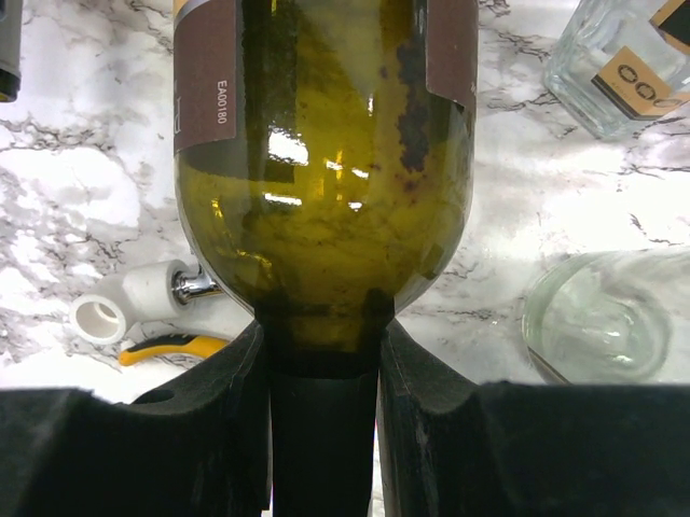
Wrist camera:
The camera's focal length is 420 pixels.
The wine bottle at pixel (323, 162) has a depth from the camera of 9.3 centimeters.
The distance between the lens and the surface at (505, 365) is 25.0 centimeters.
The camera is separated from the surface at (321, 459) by 11.3 centimeters.
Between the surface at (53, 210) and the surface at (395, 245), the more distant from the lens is the surface at (53, 210).
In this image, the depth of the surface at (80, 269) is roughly 30.4 centimeters.
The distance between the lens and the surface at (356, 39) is 8.8 centimeters.
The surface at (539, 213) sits 24.6 centimeters from the camera.
